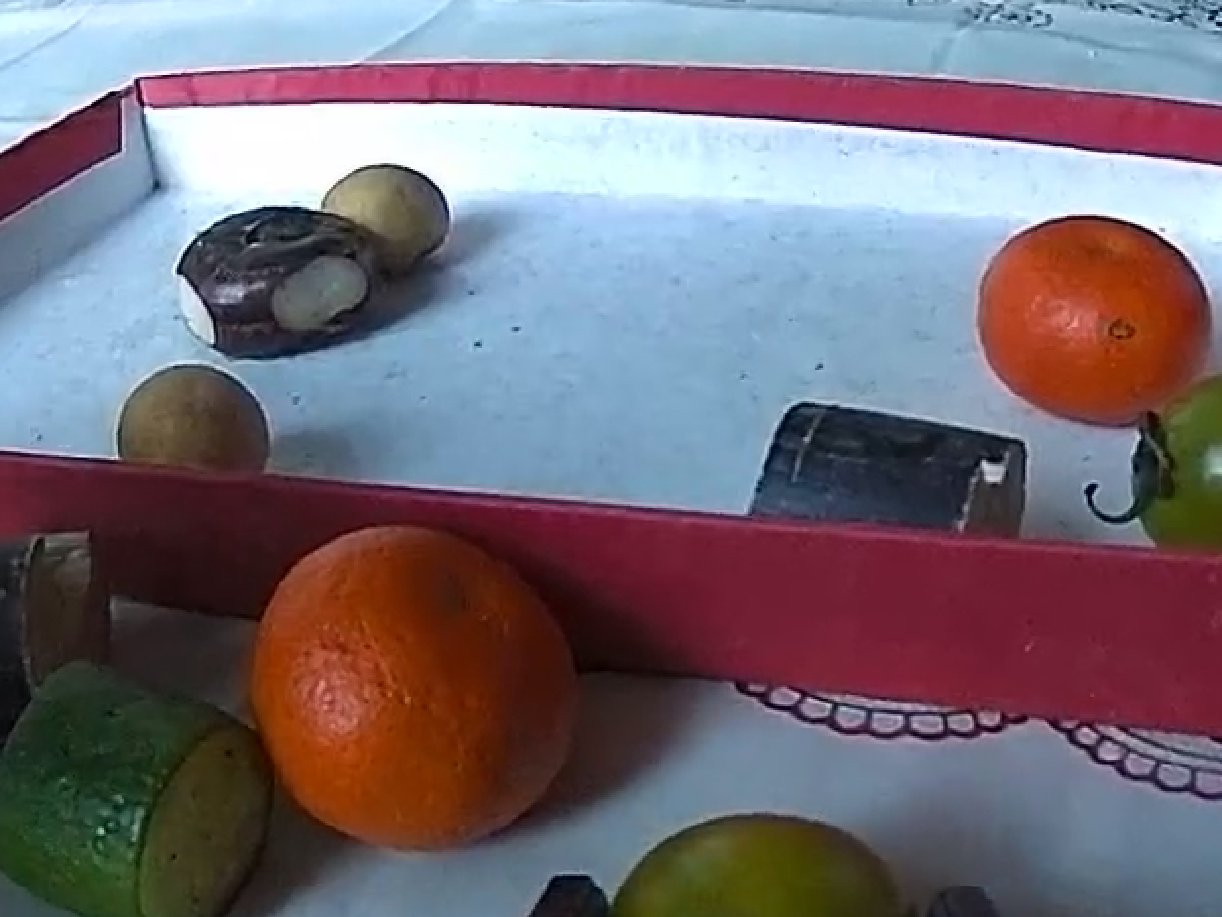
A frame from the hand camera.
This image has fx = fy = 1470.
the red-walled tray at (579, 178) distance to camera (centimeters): 37
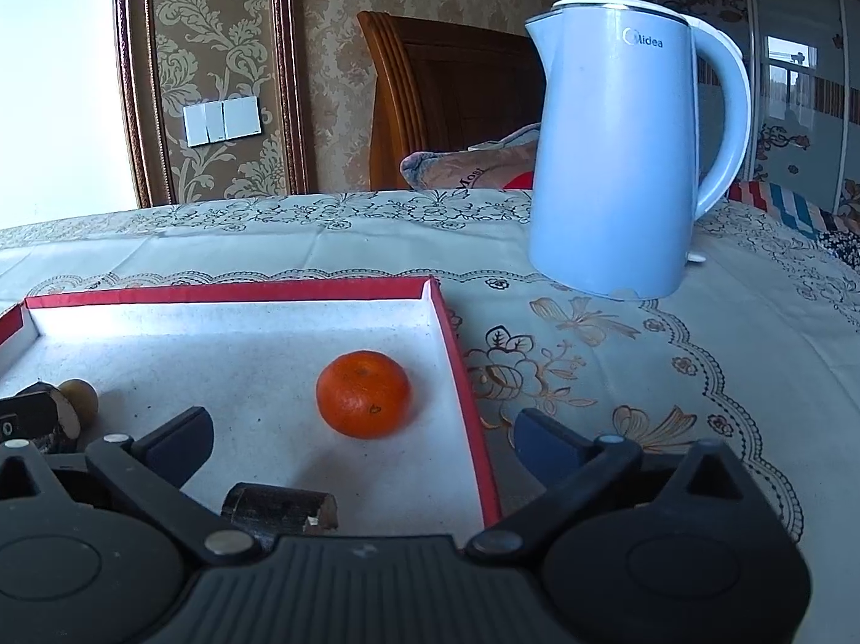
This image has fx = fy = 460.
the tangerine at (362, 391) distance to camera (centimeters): 20
